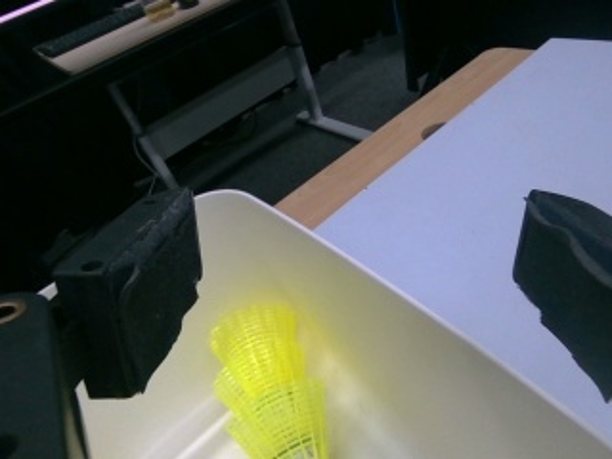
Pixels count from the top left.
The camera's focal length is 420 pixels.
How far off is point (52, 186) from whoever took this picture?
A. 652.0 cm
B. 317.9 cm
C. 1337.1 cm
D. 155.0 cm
D
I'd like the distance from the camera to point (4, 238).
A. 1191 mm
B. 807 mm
A
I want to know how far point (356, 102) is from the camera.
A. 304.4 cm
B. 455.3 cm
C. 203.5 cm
C
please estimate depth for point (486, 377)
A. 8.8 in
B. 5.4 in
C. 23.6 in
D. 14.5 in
B
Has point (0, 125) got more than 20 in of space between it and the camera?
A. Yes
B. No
A
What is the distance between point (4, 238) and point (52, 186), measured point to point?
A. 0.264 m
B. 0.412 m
B
